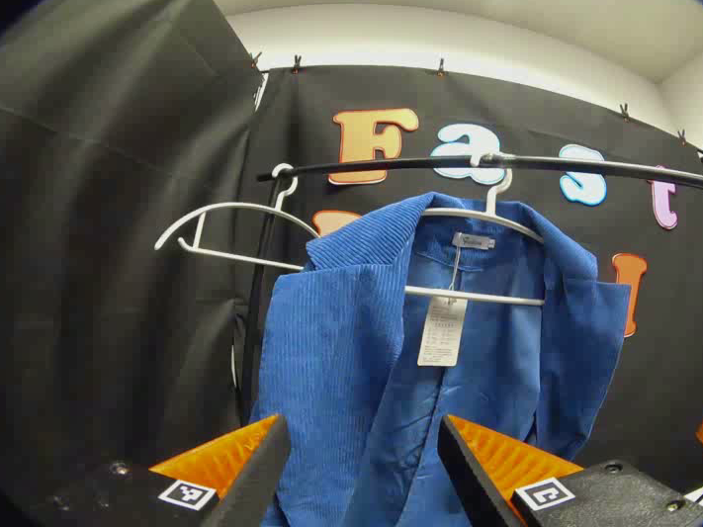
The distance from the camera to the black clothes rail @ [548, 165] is 0.29 m.
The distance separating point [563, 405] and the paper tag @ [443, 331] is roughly 0.18 m.
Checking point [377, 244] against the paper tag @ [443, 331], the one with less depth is point [377, 244].
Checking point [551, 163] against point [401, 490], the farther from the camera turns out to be point [401, 490].
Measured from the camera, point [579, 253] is 0.26 m away.
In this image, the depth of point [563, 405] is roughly 0.26 m.
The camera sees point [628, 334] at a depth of 0.66 m.
